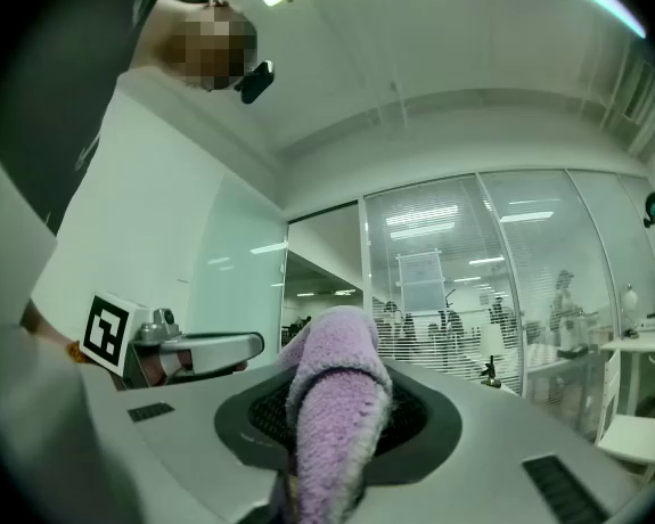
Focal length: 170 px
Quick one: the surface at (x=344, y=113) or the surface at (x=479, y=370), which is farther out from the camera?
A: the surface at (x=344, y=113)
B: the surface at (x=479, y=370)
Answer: A
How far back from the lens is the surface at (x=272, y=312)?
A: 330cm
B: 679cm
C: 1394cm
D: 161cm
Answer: D
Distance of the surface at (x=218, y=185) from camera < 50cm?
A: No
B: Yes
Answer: A
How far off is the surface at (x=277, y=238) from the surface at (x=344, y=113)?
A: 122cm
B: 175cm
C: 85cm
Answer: B
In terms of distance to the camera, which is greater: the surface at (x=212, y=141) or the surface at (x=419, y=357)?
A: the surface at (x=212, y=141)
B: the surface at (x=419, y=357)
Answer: A
